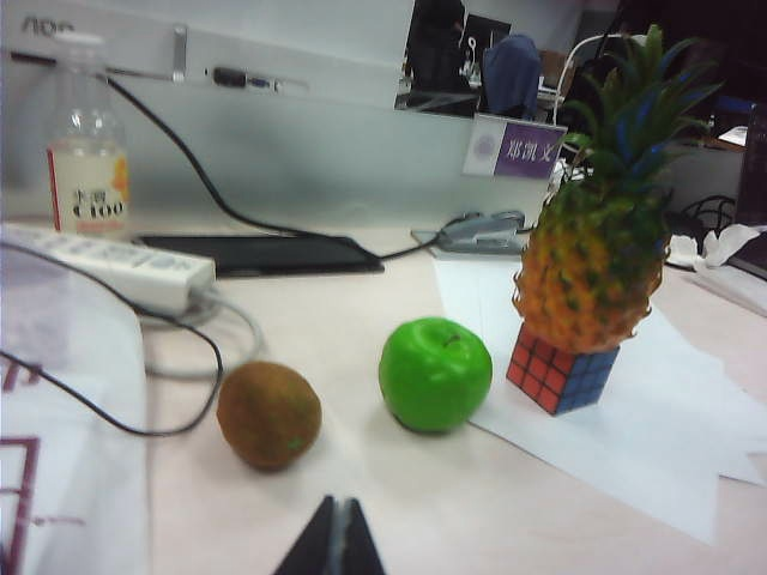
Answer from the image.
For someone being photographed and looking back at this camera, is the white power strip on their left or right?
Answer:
right
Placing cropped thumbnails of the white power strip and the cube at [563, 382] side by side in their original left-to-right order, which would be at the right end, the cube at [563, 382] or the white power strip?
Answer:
the cube
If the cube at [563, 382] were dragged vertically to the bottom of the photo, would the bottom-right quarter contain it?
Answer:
yes
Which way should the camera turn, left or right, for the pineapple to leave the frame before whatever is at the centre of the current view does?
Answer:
left
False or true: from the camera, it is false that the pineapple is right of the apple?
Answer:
false
